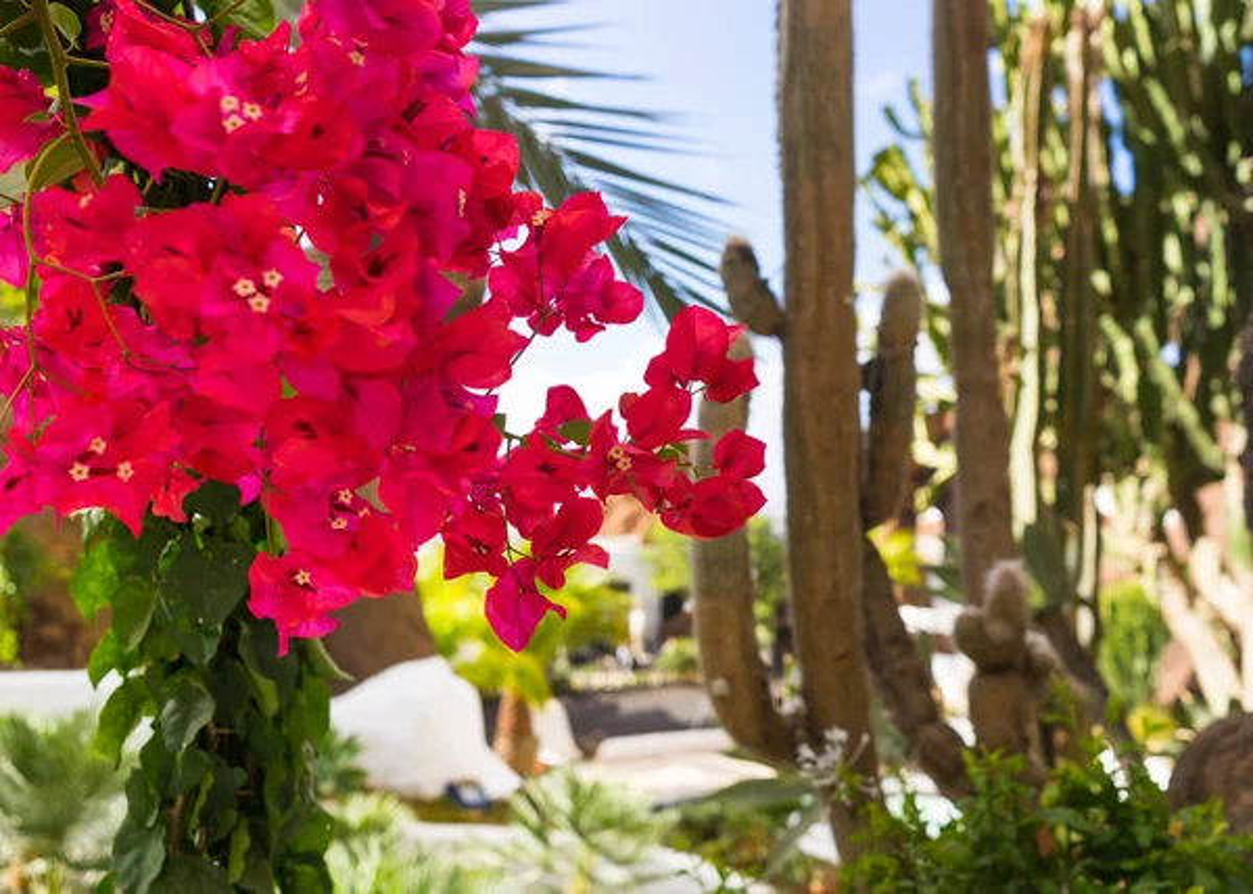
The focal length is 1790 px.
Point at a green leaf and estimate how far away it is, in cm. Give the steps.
Pixel: (207, 579)
Endpoints: (170, 600), (247, 548)
Span in pixels = √((247 - 170)² + (600 - 548)²) = 93 px
Actual span ≈ 5.1 cm
Depth = focal length · actual span / span in pixels = 1790 · 5.1 / 93 = 98.2 cm
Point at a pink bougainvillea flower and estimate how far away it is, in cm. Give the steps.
Pixel: (702, 356)
Endpoints: (667, 337), (757, 385)
Span in pixels = √((757 - 667)² + (385 - 337)²) = 102 px
Actual span ≈ 4.9 cm
Depth = focal length · actual span / span in pixels = 1790 · 4.9 / 102 = 86.0 cm
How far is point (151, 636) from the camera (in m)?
1.013
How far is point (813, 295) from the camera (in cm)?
126.7
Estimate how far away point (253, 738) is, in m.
1.023
